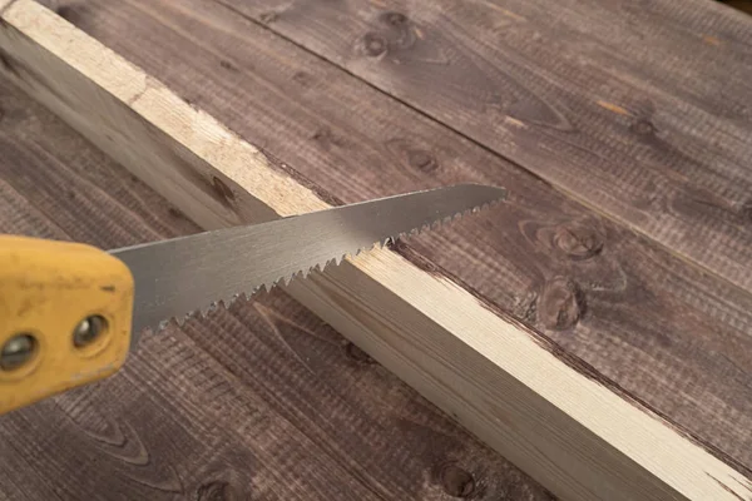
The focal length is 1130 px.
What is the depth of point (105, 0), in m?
0.665
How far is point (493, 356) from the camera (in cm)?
44.5
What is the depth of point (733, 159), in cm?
60.0
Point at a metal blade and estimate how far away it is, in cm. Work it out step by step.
Location: (276, 252)
Edge pixels: (137, 289), (498, 188)
Apparent size = sqrt((498 - 137)^2 + (289 - 188)^2) = 375 px
Physical size: about 15.0 cm
Depth = focal length * physical size / apparent size = 1130 * 15.0 / 375 = 45.2 cm
